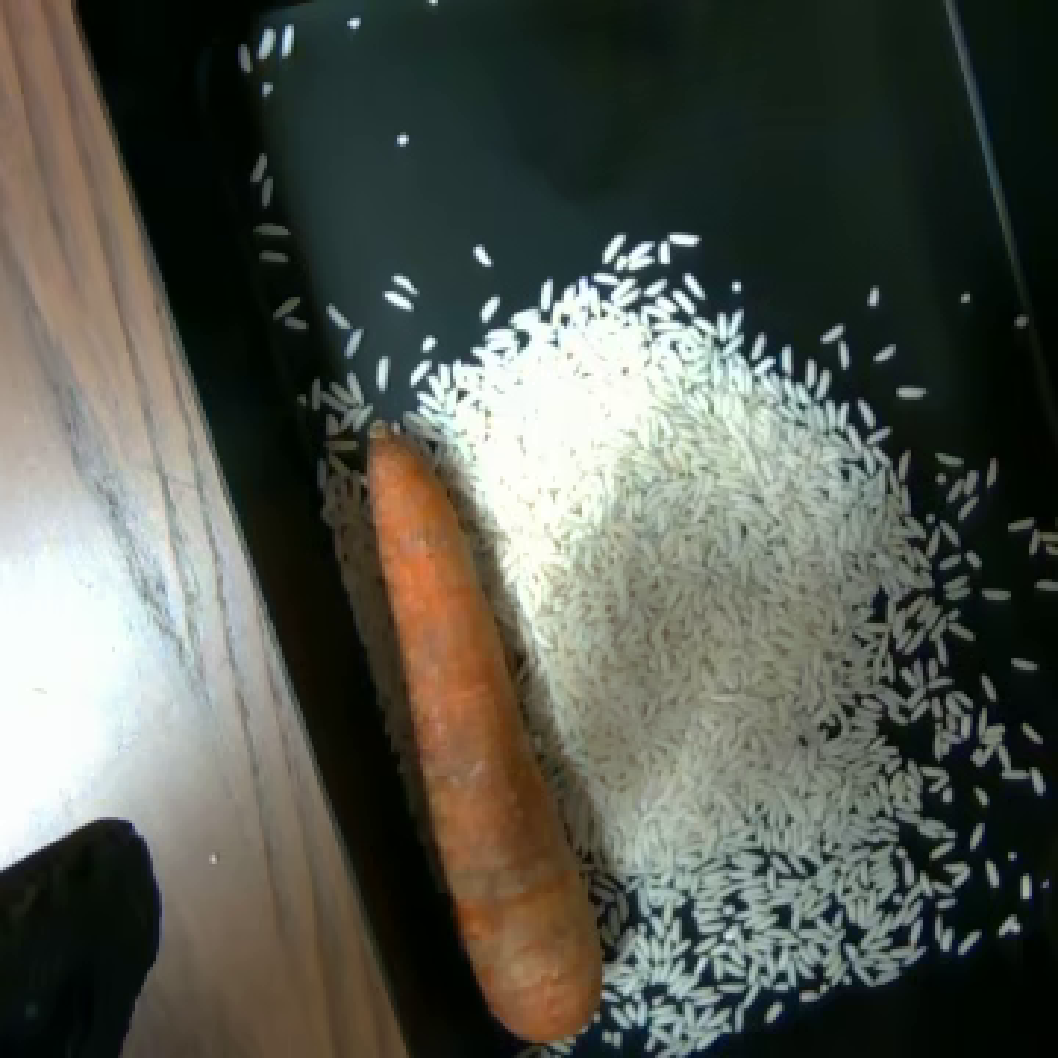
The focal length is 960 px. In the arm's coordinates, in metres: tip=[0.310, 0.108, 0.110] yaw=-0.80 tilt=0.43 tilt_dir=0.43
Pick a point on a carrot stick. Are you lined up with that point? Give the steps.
Carrot stick: at (524, 915)
Where the gripper would land: (514, 670)
Error right in the image ≈ 0.002 m
Error up in the image ≈ -0.045 m
Image right, in the arm's axes = (cos(yaw), sin(yaw)) = (cos(-0.80), sin(-0.80)) = (0.697, -0.717)
Image up, in the arm's axes = (-sin(yaw), cos(yaw)) = (0.717, 0.697)
Move = error right * image right + error up * image up = 0.002 * (0.697, -0.717) + (-0.045) * (0.717, 0.697) = (-0.031, -0.033) m
New position = tip + move = (0.310, 0.108) + (-0.031, -0.033) = (0.279, 0.075) m
Distance to move = sqrt((-0.031)^2 + (-0.033)^2) = 0.045 m
Lined up (within 0.02 m)? 0.045 >= 0.02, so no
